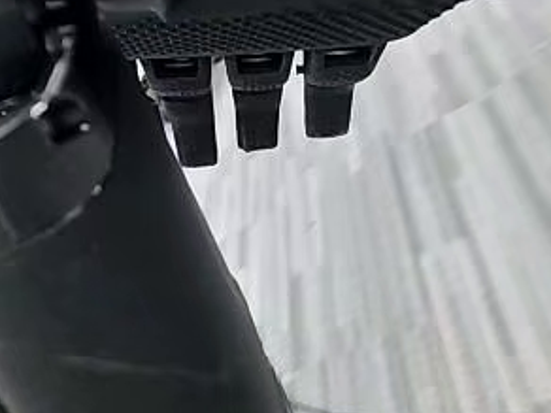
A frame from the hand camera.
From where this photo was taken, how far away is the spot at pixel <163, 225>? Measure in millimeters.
71
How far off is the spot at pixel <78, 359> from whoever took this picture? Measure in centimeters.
7.0
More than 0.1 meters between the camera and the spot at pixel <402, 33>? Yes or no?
No.
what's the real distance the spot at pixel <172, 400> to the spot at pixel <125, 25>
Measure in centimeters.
5.1
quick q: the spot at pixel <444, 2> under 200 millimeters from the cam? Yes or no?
Yes.
